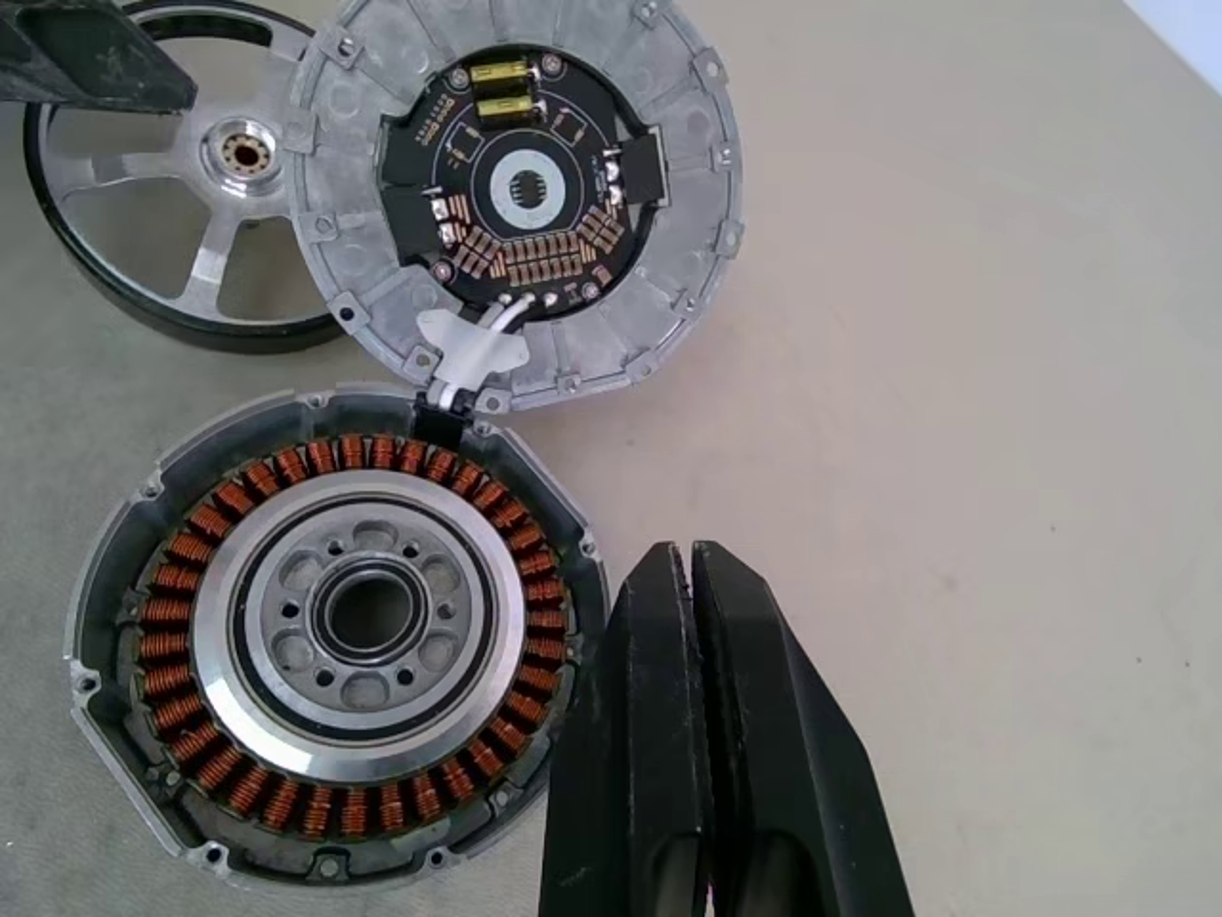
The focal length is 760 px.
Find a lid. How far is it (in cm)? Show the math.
Position in the image: (516, 170)
Edges: (291, 206), (739, 206)
Apparent size = 739 - 291 = 448 px
Actual size: about 9.2 cm
Depth = focal length * actual size / apparent size = 760 * 9.2 / 448 = 15.6 cm
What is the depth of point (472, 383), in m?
0.157
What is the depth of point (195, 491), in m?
0.147
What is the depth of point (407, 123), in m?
0.147
